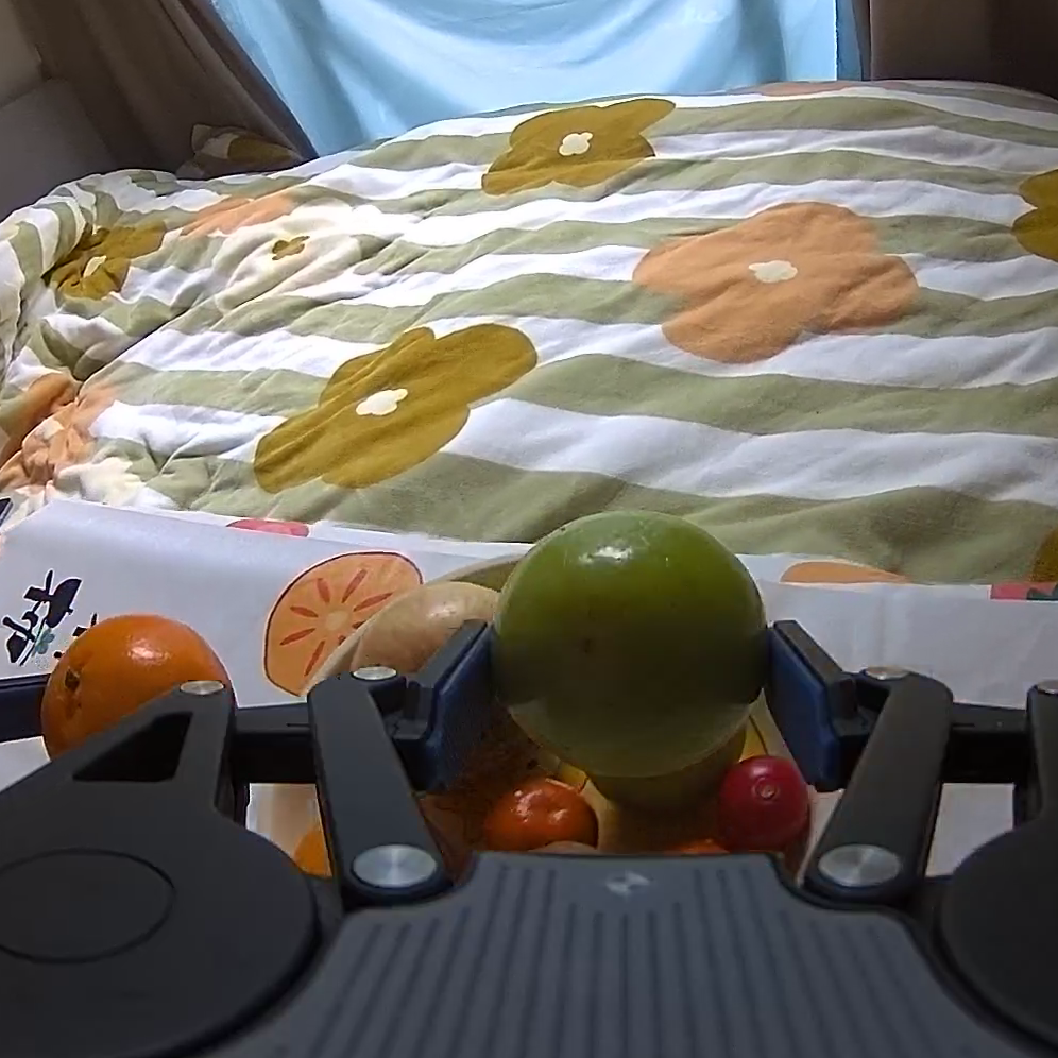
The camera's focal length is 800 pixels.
Q1. How wide should I open the fingers to get around the green fruit near (627, 628) in cm?
A1. 4.5

Q2. From where this photo was taken, how far away is the green fruit near (627, 628) in cm?
A2. 11.9

Q3. Depth estimate for the flowered quilt near (905, 330), please. Report lengths in cm.
A3. 69.2

